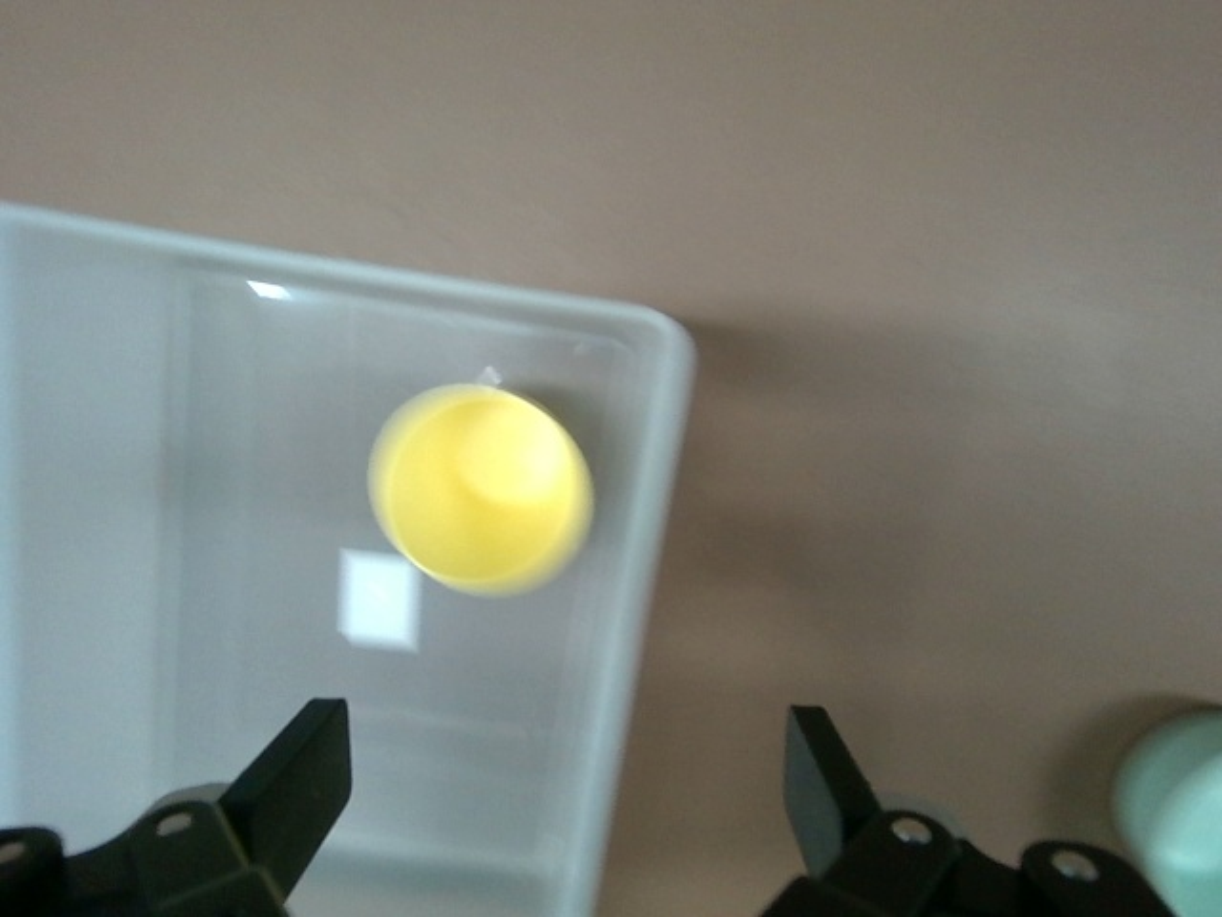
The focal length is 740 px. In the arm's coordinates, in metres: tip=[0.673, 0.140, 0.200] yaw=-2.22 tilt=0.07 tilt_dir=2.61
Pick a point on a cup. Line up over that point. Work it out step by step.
Cup: pixel (482, 491)
Going straight down, the gripper lands at: (593, 528)
Error right in the image ≈ -0.053 m
Error up in the image ≈ 0.020 m
Image right, in the arm's axes = (cos(yaw), sin(yaw)) = (cos(-2.22), sin(-2.22)) = (-0.605, -0.797)
Image up, in the arm's axes = (-sin(yaw), cos(yaw)) = (0.797, -0.605)
Move = error right * image right + error up * image up = -0.053 * (-0.605, -0.797) + 0.020 * (0.797, -0.605) = (0.048, 0.030) m
New position = tip + move = (0.673, 0.140) + (0.048, 0.030) = (0.721, 0.170) m
Distance to move = sqrt(0.048^2 + 0.030^2) = 0.057 m
Lined up before moving (within 0.02 m)? 0.057 >= 0.02, so no
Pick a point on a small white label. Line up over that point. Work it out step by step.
Small white label: pixel (379, 583)
Going straight down, the gripper lands at: (593, 528)
Error right in the image ≈ -0.108 m
Error up in the image ≈ -0.027 m
Image right, in the arm's axes = (cos(yaw), sin(yaw)) = (cos(-2.22), sin(-2.22)) = (-0.605, -0.797)
Image up, in the arm's axes = (-sin(yaw), cos(yaw)) = (0.797, -0.605)
Move = error right * image right + error up * image up = -0.108 * (-0.605, -0.797) + (-0.027) * (0.797, -0.605) = (0.044, 0.102) m
New position = tip + move = (0.673, 0.140) + (0.044, 0.102) = (0.717, 0.242) m
Distance to move = sqrt(0.044^2 + 0.102^2) = 0.111 m
Lined up before moving (within 0.02 m)? 0.111 >= 0.02, so no
